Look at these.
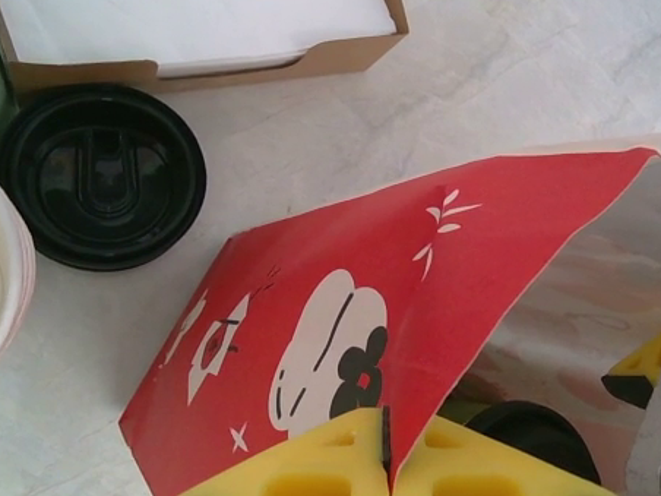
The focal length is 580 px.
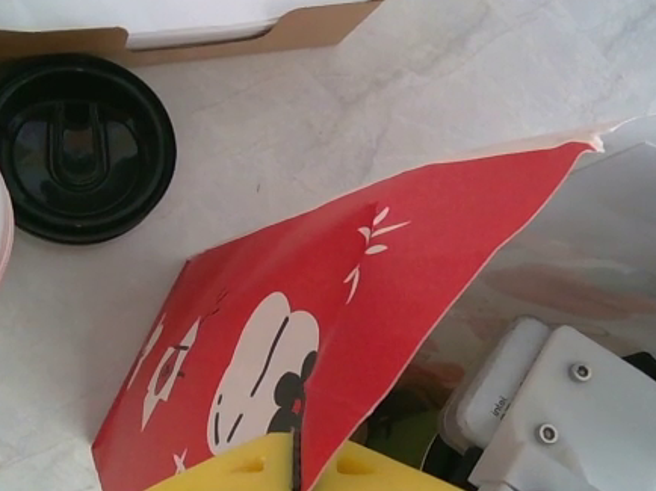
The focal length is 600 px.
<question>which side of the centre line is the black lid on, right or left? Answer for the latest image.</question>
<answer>Left</answer>
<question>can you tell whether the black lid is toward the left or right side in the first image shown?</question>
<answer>Left</answer>
